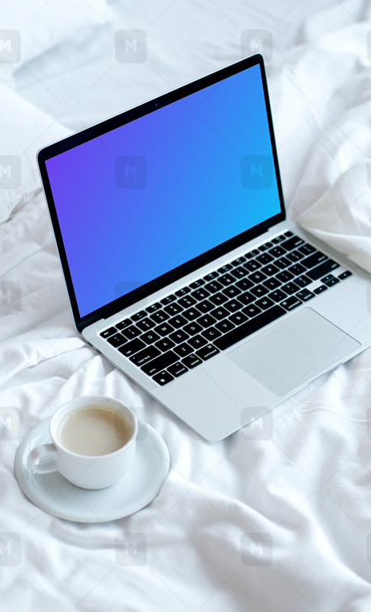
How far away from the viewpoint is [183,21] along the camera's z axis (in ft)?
5.19

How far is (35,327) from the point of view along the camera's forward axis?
3.36 ft

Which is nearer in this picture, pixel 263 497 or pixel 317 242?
pixel 263 497

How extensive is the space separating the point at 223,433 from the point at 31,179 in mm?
474

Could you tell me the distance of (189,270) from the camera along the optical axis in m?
1.06

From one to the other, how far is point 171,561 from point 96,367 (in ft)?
0.85

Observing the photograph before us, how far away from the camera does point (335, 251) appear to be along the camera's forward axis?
3.63 feet

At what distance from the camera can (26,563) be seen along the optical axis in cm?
77

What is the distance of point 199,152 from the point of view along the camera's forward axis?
3.39 ft

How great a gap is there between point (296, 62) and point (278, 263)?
1.36 feet

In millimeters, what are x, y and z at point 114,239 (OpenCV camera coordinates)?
(-81, -77, 982)

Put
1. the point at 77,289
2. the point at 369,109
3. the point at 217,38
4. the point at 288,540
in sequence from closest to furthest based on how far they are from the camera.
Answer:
the point at 288,540 < the point at 77,289 < the point at 369,109 < the point at 217,38

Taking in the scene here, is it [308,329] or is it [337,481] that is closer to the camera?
[337,481]

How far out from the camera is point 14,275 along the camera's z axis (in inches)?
42.5

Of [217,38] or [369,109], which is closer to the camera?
[369,109]

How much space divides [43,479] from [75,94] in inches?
30.3

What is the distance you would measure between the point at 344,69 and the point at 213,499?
0.82m

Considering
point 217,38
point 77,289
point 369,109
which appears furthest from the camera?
point 217,38

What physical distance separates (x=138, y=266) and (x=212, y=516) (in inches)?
13.1

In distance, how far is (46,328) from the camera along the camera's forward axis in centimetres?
100

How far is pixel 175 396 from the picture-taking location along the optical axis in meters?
0.92

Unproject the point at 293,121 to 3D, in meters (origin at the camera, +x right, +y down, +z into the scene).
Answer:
(0.16, -0.28, 1.27)

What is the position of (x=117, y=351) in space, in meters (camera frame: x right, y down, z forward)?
(-0.08, 0.05, 0.97)
